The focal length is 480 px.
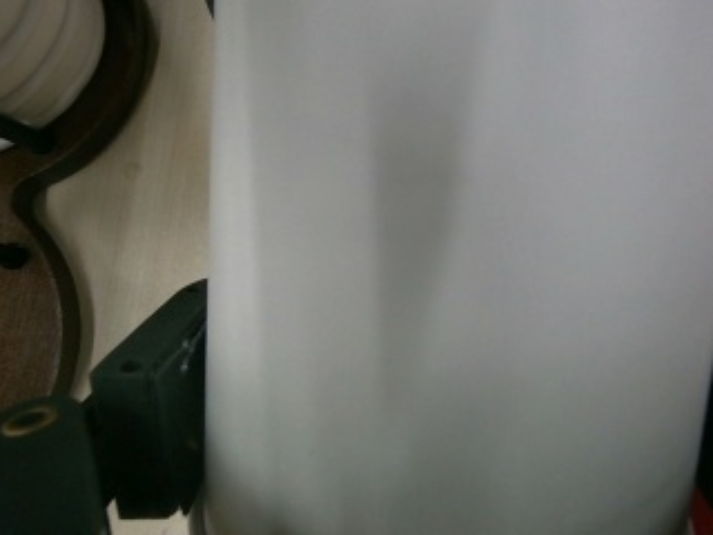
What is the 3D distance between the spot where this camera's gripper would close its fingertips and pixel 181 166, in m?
0.103

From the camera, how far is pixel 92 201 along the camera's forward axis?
0.167m

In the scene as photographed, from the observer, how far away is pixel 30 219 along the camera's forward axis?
0.161 metres

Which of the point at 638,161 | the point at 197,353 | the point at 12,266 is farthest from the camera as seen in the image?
the point at 12,266

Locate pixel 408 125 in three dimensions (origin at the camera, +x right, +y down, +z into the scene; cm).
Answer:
(0.5, -1.4, 4.7)

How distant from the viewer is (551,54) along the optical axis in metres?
0.044

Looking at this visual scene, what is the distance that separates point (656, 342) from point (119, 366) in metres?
0.066

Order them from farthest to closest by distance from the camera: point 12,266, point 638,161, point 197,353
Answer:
1. point 12,266
2. point 197,353
3. point 638,161

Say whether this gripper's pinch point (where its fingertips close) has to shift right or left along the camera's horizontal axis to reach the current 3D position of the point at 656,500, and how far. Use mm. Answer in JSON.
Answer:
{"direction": "right", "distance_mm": 22}

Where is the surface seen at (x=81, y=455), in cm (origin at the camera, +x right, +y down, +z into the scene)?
(-3.1, 2.1, 5.6)

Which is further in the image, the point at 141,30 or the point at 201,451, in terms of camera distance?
the point at 141,30

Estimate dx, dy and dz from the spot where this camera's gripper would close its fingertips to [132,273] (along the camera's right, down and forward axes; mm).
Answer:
(-91, -5, 54)

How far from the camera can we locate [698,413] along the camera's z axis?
0.060 meters

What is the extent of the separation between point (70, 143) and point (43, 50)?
30mm

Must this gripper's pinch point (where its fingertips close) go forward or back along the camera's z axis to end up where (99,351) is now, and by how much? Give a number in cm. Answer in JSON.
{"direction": "forward", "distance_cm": 5.1}

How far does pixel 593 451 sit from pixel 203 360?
54 millimetres

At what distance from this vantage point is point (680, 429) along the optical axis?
58mm

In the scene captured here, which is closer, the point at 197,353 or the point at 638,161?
the point at 638,161

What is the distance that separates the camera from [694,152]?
0.049m

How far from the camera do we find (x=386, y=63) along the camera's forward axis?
0.046 metres

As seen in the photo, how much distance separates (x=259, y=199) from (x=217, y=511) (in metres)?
0.045

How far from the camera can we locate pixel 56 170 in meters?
0.161

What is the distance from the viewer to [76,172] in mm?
168

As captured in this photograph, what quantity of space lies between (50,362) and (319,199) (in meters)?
0.142

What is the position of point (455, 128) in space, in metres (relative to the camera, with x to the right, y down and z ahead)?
(0.010, -0.013, 0.046)

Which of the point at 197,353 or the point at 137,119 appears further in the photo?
the point at 137,119

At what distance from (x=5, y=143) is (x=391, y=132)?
0.156 m
